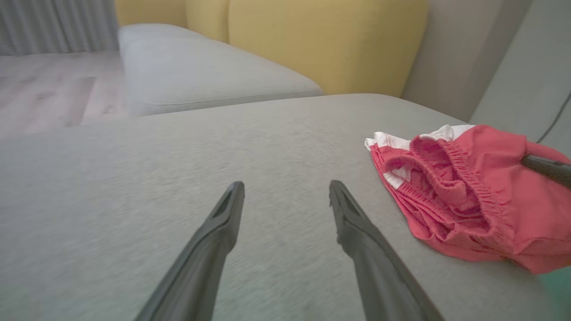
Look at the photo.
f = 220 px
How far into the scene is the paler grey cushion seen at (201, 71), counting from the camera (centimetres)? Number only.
62.3
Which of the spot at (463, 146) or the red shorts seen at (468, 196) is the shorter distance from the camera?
red shorts seen at (468, 196)
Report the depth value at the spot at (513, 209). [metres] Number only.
0.167
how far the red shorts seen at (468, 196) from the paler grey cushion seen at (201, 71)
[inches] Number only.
26.4
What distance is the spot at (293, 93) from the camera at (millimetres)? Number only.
645
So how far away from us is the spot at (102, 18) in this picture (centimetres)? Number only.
249.1
